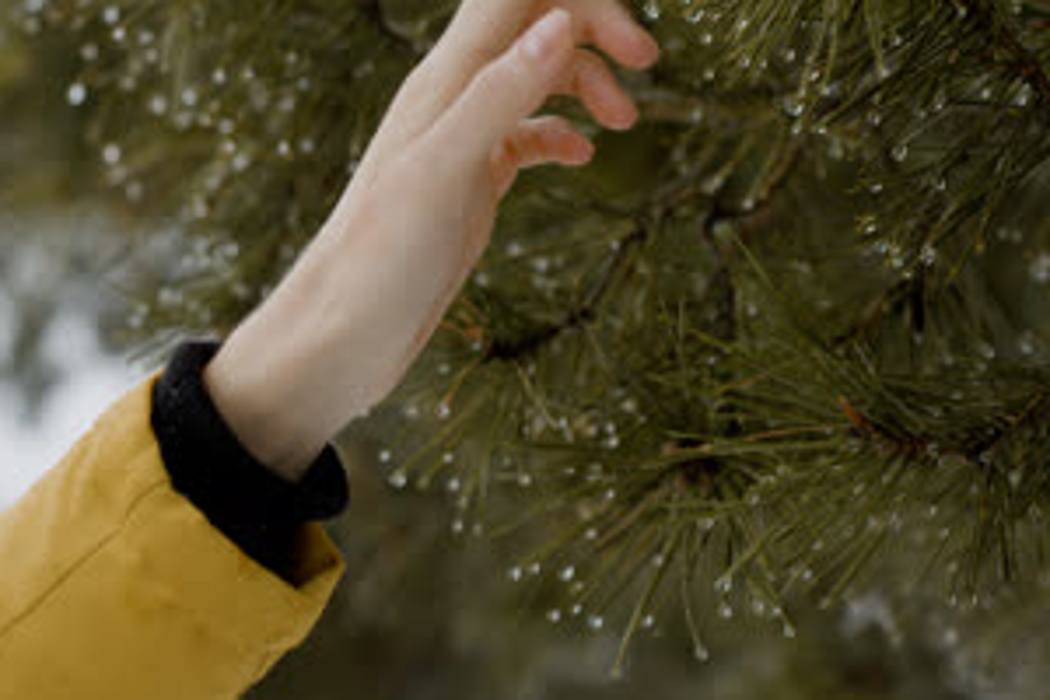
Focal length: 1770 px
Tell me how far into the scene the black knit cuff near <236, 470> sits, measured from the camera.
61.0 centimeters
